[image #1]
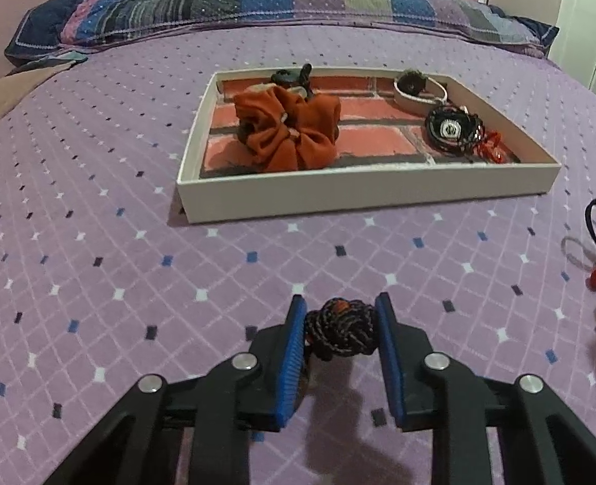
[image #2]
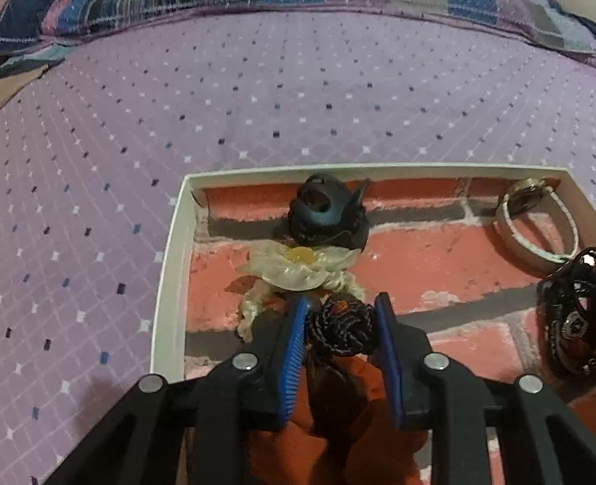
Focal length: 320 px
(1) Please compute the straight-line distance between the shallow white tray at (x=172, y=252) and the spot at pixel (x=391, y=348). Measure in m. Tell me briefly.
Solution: Approximately 0.134 meters.
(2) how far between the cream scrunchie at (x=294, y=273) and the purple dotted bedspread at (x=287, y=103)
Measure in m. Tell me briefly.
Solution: 0.226 meters or so.
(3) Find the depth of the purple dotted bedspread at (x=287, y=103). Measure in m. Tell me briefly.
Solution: Roughly 0.317 meters from the viewpoint.
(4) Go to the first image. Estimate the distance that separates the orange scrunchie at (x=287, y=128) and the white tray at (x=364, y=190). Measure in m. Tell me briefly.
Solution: It comes to 0.075 meters.
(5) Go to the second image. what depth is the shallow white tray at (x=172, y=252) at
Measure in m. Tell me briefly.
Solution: Around 0.172 meters.
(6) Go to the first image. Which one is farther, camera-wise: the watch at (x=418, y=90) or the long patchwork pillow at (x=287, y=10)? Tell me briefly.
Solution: The long patchwork pillow, I'd say.
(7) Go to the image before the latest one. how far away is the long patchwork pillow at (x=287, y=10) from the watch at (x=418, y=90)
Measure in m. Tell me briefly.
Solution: I get 0.681 meters.
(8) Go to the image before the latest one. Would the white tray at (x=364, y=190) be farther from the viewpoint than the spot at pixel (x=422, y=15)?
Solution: No
